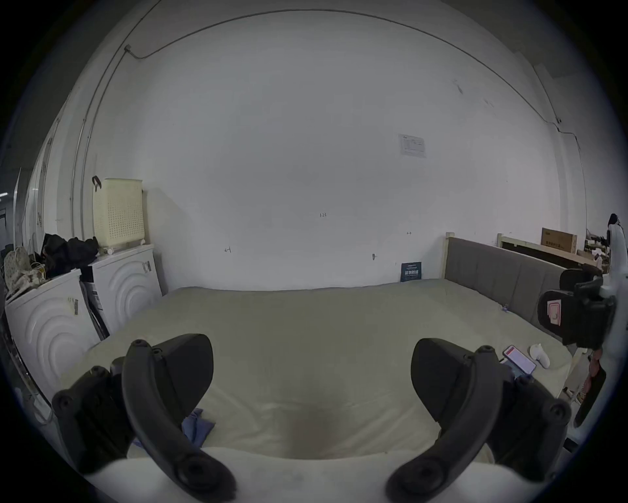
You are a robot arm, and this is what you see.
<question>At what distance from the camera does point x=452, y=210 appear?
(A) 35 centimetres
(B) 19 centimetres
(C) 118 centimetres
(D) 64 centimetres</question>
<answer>(C)</answer>
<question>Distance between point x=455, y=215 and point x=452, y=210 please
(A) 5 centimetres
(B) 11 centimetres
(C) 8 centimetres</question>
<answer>(A)</answer>
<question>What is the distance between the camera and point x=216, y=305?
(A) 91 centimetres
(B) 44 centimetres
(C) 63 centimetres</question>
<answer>(A)</answer>
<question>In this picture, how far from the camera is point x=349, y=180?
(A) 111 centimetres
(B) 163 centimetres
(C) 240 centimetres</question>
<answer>(A)</answer>
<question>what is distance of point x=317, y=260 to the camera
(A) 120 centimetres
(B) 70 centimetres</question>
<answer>(A)</answer>
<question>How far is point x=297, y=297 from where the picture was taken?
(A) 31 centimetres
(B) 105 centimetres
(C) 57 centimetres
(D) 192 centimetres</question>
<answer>(B)</answer>
